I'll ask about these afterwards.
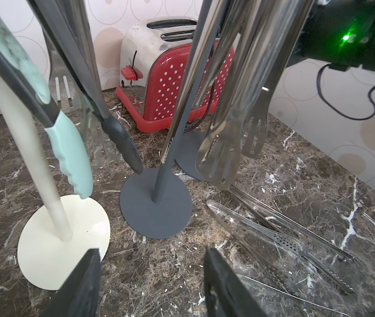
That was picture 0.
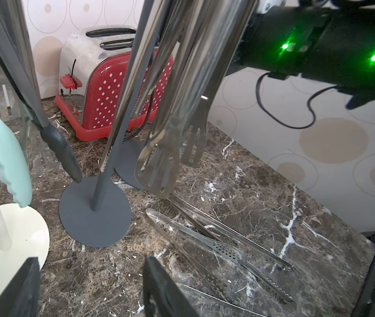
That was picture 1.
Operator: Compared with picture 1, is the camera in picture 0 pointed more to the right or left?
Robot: left
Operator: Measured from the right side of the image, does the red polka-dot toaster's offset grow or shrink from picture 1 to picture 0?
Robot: shrink
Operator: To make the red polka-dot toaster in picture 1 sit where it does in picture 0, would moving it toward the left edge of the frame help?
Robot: no
